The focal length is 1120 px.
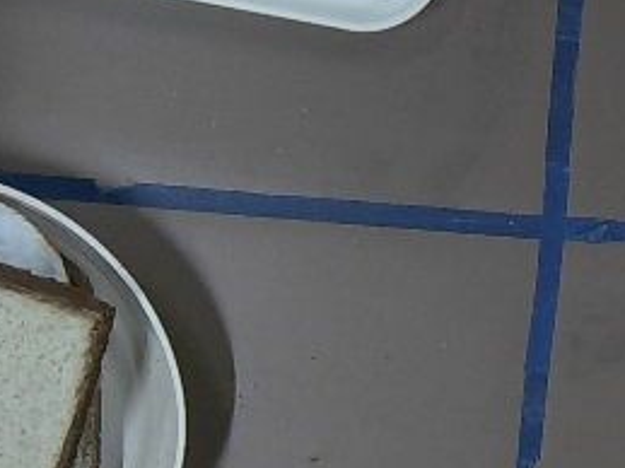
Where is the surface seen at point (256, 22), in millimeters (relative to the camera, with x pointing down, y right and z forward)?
(-85, -21, 470)

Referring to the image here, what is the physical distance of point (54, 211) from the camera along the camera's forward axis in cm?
46.7

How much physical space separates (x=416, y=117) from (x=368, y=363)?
106mm

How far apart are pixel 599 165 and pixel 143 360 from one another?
0.211 m

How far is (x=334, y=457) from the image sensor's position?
1.605 ft

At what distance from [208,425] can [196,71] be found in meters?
0.151

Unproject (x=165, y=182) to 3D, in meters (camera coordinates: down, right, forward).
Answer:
(-0.021, -0.060, 0.487)

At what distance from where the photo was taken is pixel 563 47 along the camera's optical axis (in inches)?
17.70

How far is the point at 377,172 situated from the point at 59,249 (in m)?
0.135

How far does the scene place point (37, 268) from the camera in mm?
478

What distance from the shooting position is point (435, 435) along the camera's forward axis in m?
0.480

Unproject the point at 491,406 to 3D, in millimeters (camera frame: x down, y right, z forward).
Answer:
(74, 76, 474)

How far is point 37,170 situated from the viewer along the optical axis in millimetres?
496

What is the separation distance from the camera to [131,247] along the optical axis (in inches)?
19.44

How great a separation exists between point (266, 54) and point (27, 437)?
0.183m

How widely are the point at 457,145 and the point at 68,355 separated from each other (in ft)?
0.576

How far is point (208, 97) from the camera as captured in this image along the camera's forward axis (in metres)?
0.478

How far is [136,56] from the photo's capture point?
481mm
